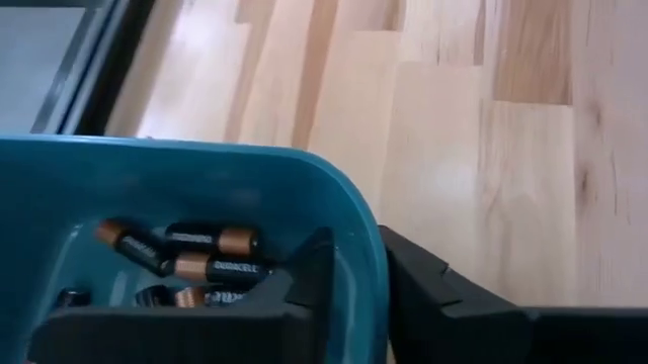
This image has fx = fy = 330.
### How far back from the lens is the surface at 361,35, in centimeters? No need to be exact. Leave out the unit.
20

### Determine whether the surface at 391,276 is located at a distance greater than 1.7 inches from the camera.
yep

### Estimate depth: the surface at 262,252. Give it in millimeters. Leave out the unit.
159

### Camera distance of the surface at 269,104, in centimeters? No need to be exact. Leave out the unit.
20

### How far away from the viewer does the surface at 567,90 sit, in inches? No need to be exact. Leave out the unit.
7

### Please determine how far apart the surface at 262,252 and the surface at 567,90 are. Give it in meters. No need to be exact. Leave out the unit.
0.18

